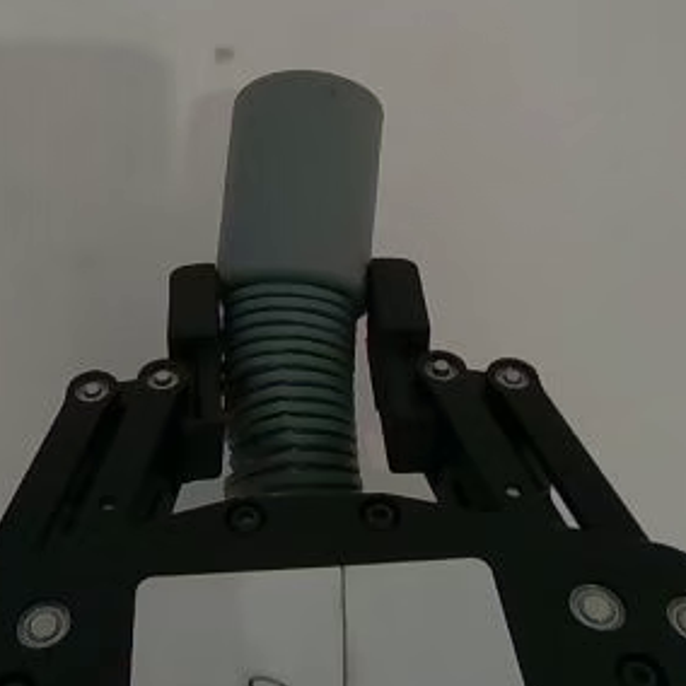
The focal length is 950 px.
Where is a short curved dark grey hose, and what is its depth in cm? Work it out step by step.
Position in the image: (298, 201)
Edges: (224, 280), (364, 289)
Span in pixels = sqrt((364 - 224)^2 + (289 - 280)^2) = 140 px
Physical span: about 2.4 cm
Distance from the camera = focal length * physical span / span in pixels = 950 * 2.4 / 140 = 16.3 cm
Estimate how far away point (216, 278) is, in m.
0.162
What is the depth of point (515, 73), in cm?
21.4
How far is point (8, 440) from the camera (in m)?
0.170
